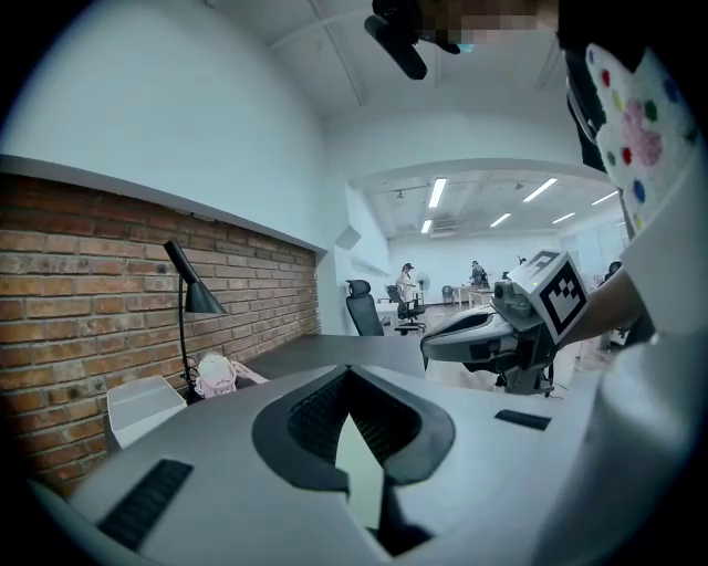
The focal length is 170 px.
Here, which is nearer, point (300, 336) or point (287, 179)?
point (287, 179)

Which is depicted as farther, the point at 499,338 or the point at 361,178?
the point at 361,178

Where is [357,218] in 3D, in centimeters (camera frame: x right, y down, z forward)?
(6.9, -68.0, 168.1)

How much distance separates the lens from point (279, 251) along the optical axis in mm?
1061

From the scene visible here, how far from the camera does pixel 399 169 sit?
1.387 metres

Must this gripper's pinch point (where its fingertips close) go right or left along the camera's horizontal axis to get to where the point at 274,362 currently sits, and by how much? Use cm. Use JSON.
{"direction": "left", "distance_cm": 38.0}

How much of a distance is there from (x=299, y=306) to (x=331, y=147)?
1742mm

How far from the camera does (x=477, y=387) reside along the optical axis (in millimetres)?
1306

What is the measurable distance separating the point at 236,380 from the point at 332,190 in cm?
159.8

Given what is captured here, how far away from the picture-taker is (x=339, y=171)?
1.477 meters

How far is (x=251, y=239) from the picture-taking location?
2.765 ft

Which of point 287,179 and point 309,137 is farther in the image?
point 309,137

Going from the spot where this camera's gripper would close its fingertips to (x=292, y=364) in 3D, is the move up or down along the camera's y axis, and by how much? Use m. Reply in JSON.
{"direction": "down", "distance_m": 0.325}

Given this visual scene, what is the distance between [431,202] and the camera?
350.8cm

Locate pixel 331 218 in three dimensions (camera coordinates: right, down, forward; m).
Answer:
(-0.181, -0.589, 1.452)

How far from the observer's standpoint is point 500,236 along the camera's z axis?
13.641 ft

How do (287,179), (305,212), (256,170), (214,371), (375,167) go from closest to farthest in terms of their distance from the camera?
1. (214,371)
2. (256,170)
3. (287,179)
4. (305,212)
5. (375,167)

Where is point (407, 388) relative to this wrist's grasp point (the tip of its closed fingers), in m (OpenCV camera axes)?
(0.020, -0.001, -0.038)

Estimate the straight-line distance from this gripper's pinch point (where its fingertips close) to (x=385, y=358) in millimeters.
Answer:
687

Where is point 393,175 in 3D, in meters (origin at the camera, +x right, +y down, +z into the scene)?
(0.421, -1.083, 1.476)

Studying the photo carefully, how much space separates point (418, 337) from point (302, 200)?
122.7cm

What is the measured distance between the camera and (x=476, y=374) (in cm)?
152.6

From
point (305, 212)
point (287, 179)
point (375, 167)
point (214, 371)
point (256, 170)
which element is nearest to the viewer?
point (214, 371)

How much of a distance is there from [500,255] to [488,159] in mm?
4575

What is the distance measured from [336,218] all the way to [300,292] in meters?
0.731

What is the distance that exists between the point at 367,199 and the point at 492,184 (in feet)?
9.877

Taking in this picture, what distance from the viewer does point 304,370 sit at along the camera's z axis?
0.641 m
